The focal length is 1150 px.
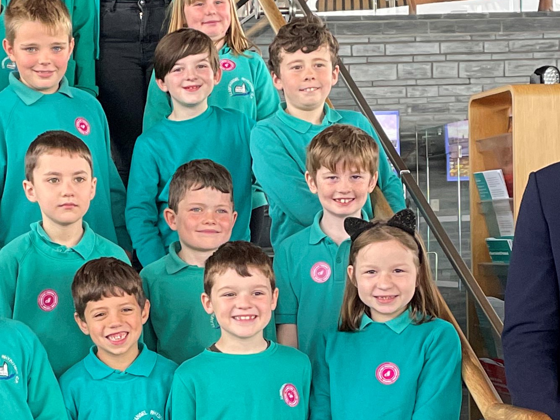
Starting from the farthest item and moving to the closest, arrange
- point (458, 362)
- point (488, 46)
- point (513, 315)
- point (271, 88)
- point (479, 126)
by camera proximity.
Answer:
point (488, 46) → point (271, 88) → point (479, 126) → point (458, 362) → point (513, 315)

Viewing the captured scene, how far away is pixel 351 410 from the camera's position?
9.71ft

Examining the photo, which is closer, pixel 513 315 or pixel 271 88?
pixel 513 315

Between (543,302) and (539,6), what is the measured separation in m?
7.17

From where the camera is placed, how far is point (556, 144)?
3294 mm

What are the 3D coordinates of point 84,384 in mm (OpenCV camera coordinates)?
(-501, 447, 2921)

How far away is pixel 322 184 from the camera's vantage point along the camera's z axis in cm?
335

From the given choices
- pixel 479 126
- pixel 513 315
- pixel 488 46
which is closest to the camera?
pixel 513 315

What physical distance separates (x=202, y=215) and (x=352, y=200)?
1.44ft

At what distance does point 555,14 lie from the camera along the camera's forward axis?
346 inches

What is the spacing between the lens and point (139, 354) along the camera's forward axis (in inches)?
117

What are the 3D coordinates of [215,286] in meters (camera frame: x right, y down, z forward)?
(-0.17, 0.20, 2.94)

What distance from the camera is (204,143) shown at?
388 cm

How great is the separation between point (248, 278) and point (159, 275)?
21.2 inches

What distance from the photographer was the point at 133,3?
457cm

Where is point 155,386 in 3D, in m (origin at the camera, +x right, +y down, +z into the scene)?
(-0.32, 0.45, 2.93)

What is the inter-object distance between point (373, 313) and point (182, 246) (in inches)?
26.1

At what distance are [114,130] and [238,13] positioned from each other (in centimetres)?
177

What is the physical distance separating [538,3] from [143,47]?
544 centimetres

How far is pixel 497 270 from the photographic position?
3.27 metres

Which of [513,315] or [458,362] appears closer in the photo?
[513,315]

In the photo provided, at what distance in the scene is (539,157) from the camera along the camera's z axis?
327 centimetres

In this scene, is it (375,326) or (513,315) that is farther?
(375,326)
